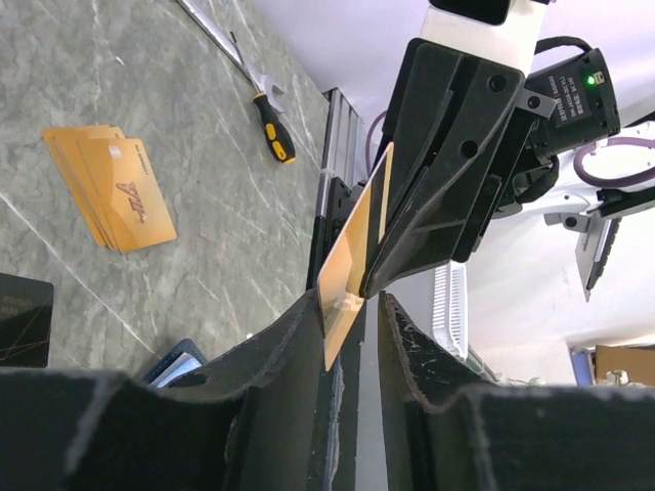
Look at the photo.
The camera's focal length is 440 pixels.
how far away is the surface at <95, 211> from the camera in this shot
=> ~326 mm
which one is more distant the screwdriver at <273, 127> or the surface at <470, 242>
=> The screwdriver at <273, 127>
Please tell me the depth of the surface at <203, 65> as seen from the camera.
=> ~472 mm
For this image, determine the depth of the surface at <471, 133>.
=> ~196 mm
